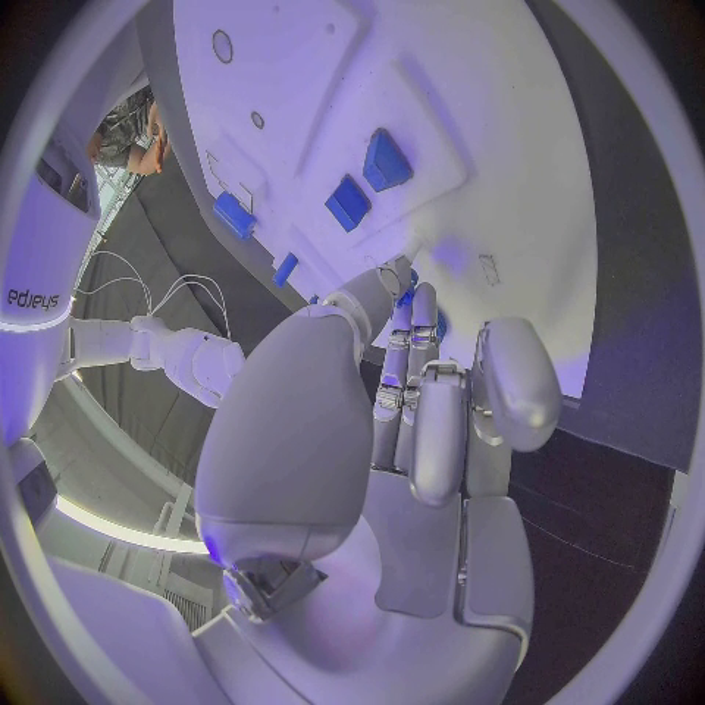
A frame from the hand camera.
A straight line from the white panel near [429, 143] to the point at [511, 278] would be 74mm long.
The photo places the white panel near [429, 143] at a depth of 63mm.
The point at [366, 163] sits 73mm from the camera.
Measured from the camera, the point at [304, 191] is 142mm away.
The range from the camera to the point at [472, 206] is 79mm.
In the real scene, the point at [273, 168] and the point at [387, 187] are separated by 118mm, point to point.
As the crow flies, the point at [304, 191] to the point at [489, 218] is 137mm.
